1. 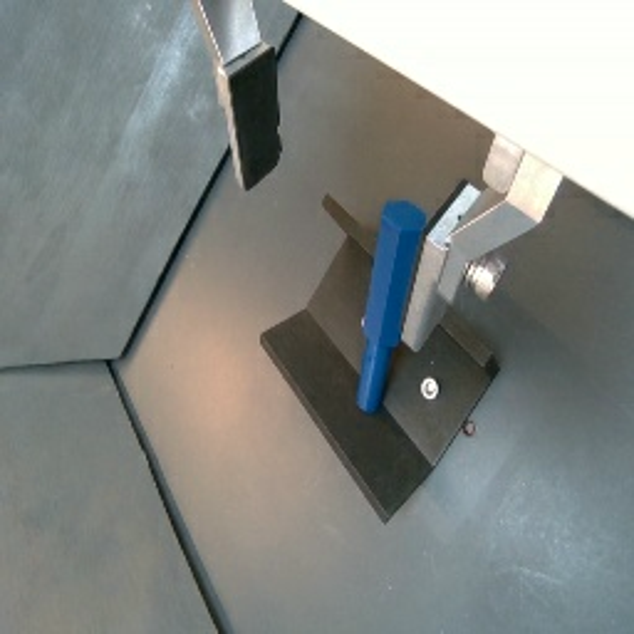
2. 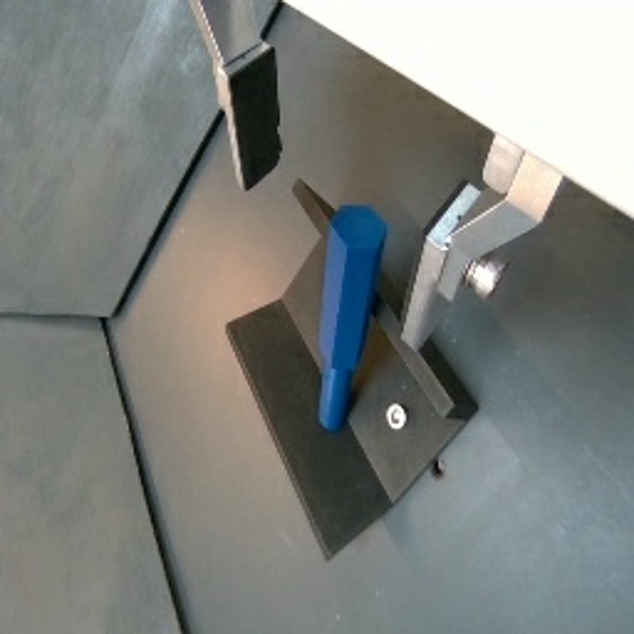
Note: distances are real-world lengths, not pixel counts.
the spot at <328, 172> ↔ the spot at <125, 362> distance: 24.4 centimetres
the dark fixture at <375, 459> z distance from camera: 20.8 centimetres
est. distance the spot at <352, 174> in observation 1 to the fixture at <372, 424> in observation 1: 14.2 centimetres
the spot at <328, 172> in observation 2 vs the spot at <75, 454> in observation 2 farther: The spot at <75, 454> in observation 2
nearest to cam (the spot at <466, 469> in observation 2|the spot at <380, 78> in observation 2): The spot at <466, 469> in observation 2
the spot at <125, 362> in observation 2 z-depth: 37.0 centimetres
